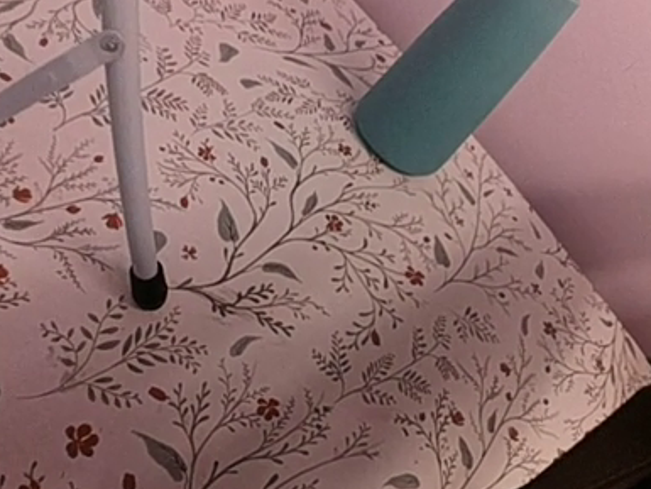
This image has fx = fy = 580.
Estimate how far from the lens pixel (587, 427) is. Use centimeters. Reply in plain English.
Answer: The camera depth at pixel (587, 427) is 45.2 cm.
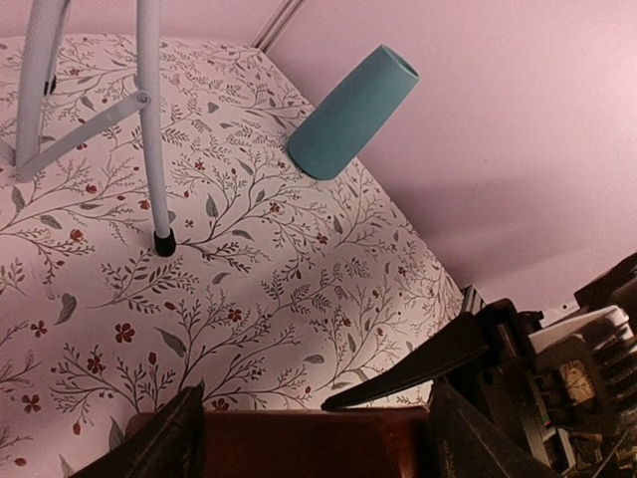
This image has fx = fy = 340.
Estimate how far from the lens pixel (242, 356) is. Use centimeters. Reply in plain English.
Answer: The camera depth at pixel (242, 356) is 28.3 cm.
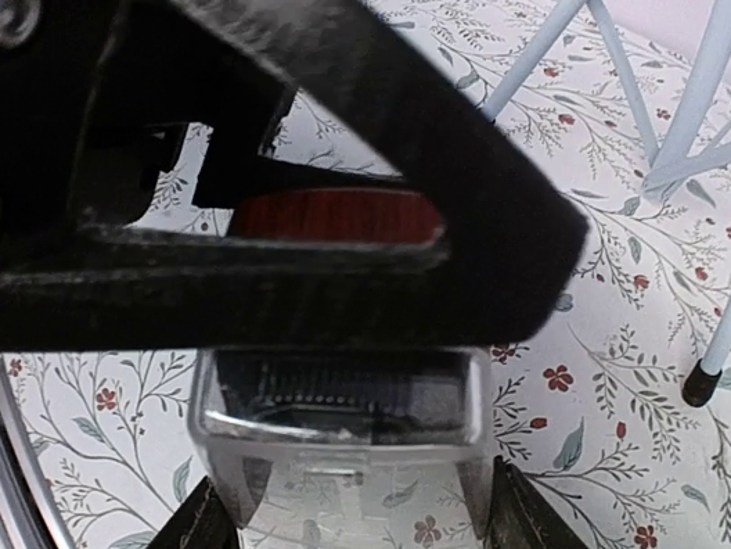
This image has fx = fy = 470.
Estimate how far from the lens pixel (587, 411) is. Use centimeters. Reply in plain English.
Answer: The camera depth at pixel (587, 411) is 23.6 cm.
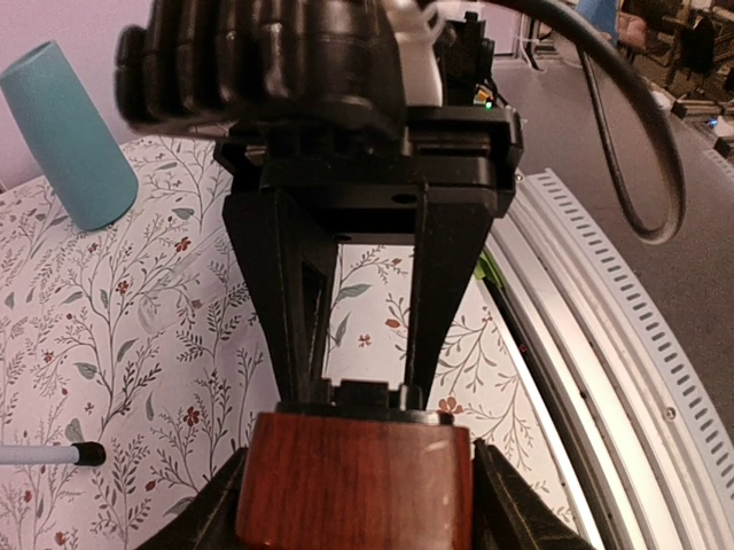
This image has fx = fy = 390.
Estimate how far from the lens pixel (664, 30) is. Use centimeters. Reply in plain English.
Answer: The camera depth at pixel (664, 30) is 171.4 cm.
